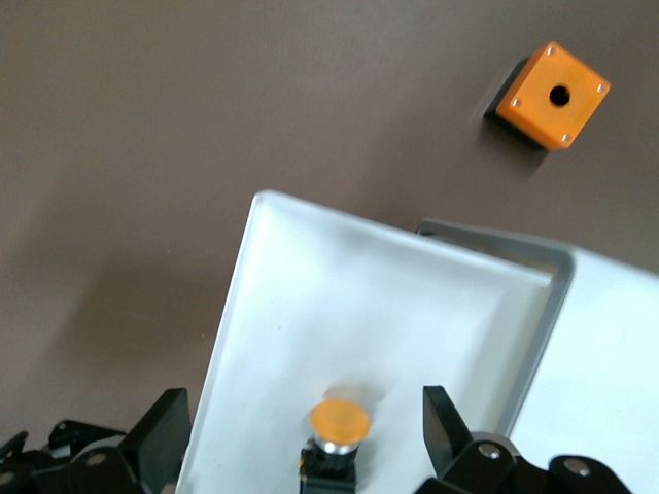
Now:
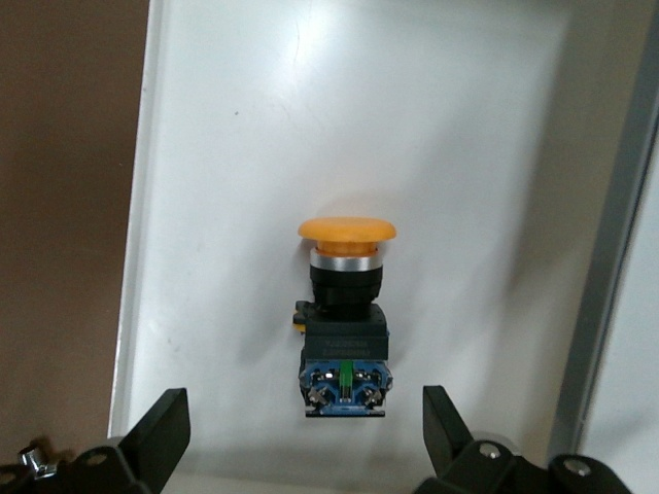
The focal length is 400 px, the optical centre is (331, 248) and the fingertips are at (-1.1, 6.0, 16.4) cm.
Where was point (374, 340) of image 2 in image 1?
[347, 492]
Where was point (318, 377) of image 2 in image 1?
out of view
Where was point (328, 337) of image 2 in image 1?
[319, 487]
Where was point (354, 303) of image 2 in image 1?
[337, 469]
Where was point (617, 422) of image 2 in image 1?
out of view
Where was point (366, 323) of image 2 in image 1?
[342, 482]
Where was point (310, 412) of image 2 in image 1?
out of view
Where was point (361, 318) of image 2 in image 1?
[341, 478]
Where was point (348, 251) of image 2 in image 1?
[336, 441]
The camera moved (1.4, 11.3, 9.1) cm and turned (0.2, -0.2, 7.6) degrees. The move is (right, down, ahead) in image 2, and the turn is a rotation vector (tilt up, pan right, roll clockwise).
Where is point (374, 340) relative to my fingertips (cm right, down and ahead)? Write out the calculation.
Same point in image 1: (347, 492)
Lens distortion: small
Corrected for the turn = (347, 492) rotated by (-0.2, 0.2, -7.6) degrees = (381, 490)
Parallax in y = 490 - 340 = 150 px
Pixels from centre = 490 - 248 = 242 px
Depth = (focal length · move down - pixels from centre · move ahead) / parallax = (400 · 11.3 - 242 · 9.1) / 150 = (4520 - 2202.2) / 150 = 2317.8 / 150 = 15.5 cm
Right of the camera = (x - centre x) · depth / focal length = (374 - 331) · 15.5 / 400 = 1.7 cm
Down from the camera = (y - centre y) · depth / focal length = (340 - 248) · 15.5 / 400 = 3.6 cm
Offset = (right, down, depth) - fingertips = (1.7, 3.6, 15.5) - (-1.1, 6.0, 16.4) = (2.8, -2.4, -0.9) cm
Between the fingers? no
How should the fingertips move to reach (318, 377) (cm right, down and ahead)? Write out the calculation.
Same point in image 1: out of view, so can't triangulate
Depth by eye ≈ 15.3 cm
Right of the camera = (x - centre x) · depth / focal length = (318 - 331) · 15.3 / 400 = -0.5 cm
Down from the camera = (y - centre y) · depth / focal length = (377 - 248) · 15.3 / 400 = 4.9 cm
Offset = (right, down, depth) - fingertips = (-0.5, 4.9, 15.3) - (-1.1, 6.0, 16.4) = (0.6, -1.1, -1.1) cm
Between the fingers? maybe
